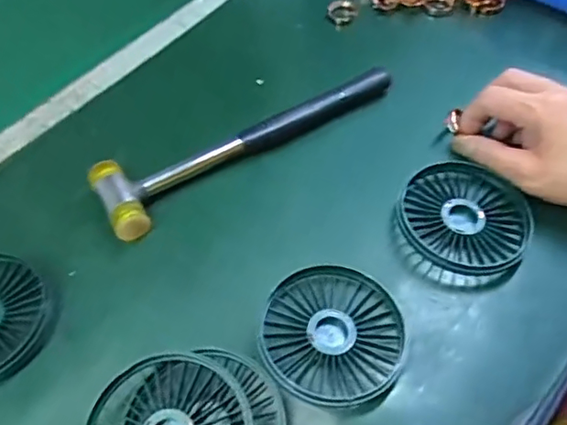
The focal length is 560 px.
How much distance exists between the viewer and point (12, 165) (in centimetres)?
42.2

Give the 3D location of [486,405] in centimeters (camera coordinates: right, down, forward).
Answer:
(11.7, 11.1, 31.8)

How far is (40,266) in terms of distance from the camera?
37.1 centimetres

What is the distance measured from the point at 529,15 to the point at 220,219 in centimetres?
34.2

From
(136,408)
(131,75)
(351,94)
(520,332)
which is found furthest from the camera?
(131,75)

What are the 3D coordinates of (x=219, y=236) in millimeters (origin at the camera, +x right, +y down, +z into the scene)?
(-45, 17, 388)

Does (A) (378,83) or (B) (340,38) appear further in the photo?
(B) (340,38)

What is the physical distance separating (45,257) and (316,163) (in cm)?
20.7

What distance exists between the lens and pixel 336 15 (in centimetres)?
50.0

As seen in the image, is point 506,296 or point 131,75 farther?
point 131,75

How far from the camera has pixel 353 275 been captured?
35.5 cm

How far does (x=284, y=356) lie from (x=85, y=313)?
0.13 m

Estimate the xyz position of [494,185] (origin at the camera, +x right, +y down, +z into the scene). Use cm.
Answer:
(15.0, -1.9, 39.5)

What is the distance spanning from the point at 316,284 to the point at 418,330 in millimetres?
68

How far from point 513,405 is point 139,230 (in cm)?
25.6

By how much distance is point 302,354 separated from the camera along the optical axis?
1.088 ft

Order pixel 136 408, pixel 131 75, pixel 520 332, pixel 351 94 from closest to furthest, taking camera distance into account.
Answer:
pixel 136 408, pixel 520 332, pixel 351 94, pixel 131 75

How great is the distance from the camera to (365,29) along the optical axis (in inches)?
19.45

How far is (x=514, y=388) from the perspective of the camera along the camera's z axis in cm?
32.2

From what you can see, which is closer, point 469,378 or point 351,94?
point 469,378

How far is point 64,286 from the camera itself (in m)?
0.36

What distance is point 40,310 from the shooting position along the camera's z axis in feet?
1.15

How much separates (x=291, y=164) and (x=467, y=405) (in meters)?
0.20
